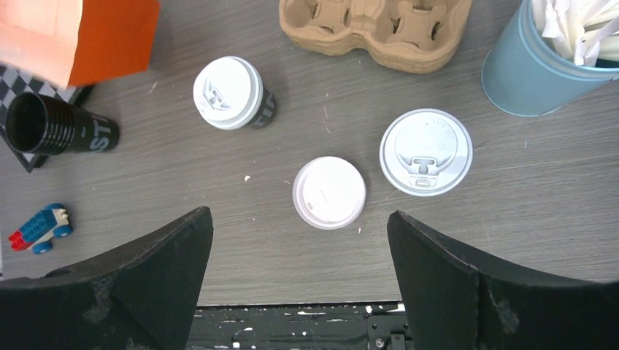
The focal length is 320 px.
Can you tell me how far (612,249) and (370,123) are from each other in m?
0.308

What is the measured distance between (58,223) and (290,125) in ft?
1.545

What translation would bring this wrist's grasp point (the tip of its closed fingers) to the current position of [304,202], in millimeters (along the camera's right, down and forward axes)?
(1, 12, 259)

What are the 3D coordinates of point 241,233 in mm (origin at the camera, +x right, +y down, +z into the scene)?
(-99, 84, 485)

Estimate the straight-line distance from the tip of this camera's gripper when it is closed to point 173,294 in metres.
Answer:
0.064

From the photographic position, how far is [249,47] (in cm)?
48.8

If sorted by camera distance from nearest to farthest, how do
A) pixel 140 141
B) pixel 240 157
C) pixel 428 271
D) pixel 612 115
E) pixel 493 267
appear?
1. pixel 493 267
2. pixel 428 271
3. pixel 612 115
4. pixel 240 157
5. pixel 140 141

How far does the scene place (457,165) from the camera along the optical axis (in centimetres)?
30.1

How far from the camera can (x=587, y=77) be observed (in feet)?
0.788

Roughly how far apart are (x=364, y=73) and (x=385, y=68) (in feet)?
0.094

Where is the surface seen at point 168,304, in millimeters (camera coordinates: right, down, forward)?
(-45, 41, 103)

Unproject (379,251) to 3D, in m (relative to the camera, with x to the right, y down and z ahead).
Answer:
(0.099, 0.097, 0.424)

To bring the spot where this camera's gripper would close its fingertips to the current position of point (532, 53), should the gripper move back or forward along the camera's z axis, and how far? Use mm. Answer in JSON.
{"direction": "forward", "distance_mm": 106}

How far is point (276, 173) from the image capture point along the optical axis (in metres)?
0.470

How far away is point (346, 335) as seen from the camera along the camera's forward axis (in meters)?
0.432

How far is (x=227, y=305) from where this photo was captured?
0.492m

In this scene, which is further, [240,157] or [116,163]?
[116,163]

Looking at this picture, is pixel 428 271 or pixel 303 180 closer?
pixel 428 271

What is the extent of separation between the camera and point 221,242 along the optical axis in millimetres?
496

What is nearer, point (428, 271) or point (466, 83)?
point (428, 271)

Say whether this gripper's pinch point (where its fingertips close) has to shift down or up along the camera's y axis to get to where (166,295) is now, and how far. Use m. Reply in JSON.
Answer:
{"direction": "down", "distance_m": 0.020}

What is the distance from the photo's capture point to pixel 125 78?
0.560 m

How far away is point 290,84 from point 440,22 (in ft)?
0.690

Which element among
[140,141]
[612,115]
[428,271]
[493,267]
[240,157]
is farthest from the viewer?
[140,141]

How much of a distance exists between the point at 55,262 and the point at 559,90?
81.5 cm

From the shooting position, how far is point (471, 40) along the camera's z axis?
39.5 cm

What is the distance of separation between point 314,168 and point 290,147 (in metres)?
0.075
